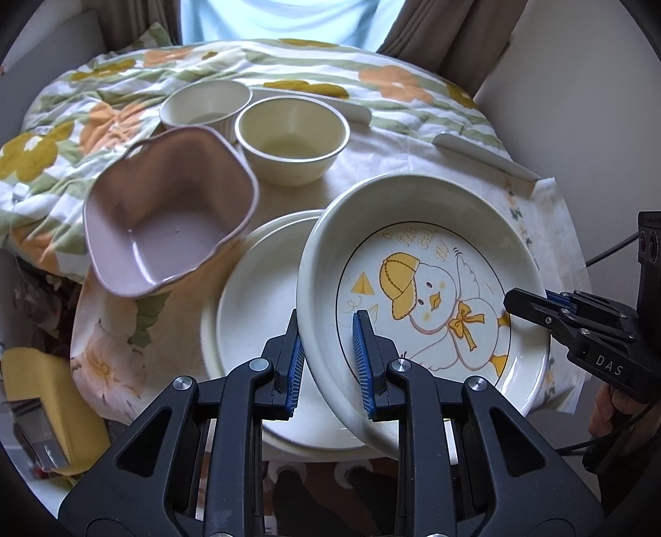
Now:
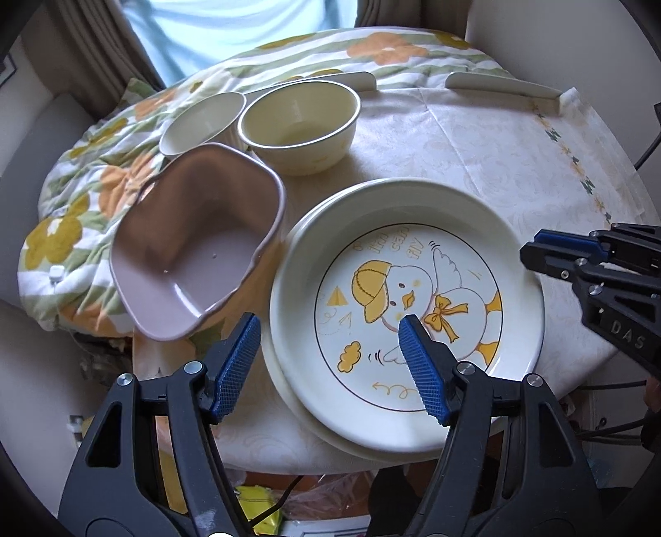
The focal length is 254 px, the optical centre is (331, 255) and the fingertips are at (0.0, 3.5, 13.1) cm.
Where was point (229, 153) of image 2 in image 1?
[220, 144]
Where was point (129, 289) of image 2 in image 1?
[95, 237]
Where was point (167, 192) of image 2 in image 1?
[154, 158]
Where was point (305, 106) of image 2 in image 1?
[300, 121]
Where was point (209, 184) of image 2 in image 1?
[193, 164]
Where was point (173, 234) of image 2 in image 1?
[146, 198]
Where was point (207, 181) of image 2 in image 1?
[192, 160]
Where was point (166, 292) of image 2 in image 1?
[125, 250]
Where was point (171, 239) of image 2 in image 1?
[143, 202]
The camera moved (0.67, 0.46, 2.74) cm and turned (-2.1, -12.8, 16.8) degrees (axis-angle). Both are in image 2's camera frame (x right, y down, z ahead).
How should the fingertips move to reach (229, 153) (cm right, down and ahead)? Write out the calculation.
Same point in image 1: (220, 144)
Lens distortion: too large to triangulate
Depth by eye ≈ 19.9 cm
Right of the camera ≈ -9.0 cm
Down from the camera ≈ -8.9 cm
From the fingertips = (right, down, depth) - fingertips = (-9.0, -8.9, 19.9) - (0.0, 3.5, 13.1) = (-9.0, -12.4, 6.8) cm
Between the fingers? no
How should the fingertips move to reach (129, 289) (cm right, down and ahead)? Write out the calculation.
Same point in image 1: (95, 237)
Lens distortion: too large to triangulate
Depth by eye ≈ 16.1 cm
Right of the camera ≈ -16.8 cm
Down from the camera ≈ 2.9 cm
From the fingertips = (right, down, depth) - fingertips = (-16.8, 2.9, 16.1) - (0.0, 3.5, 13.1) = (-16.8, -0.6, 3.0) cm
Between the fingers? no
